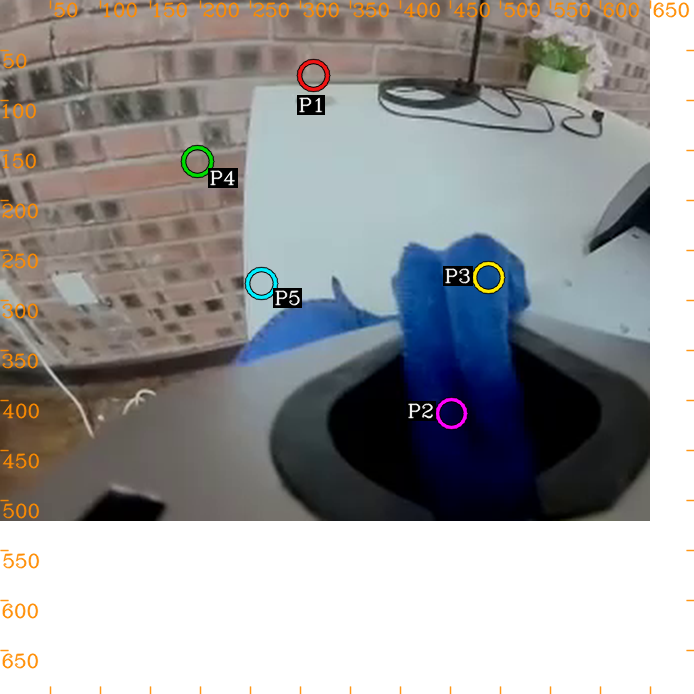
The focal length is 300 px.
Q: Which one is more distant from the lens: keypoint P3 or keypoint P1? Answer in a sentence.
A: Of keypoint P3 and keypoint P1, the more distant from the viewpoint is keypoint P1.
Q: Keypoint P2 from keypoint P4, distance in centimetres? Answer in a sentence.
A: From keypoint P2 to keypoint P4 it is 58.4 cm.
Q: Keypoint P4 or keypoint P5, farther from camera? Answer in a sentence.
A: Between keypoint P4 and keypoint P5, the greater distance from the camera belongs to keypoint P4.
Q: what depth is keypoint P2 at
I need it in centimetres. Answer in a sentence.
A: Keypoint P2 lies at roughly 7.9 cm from the camera.
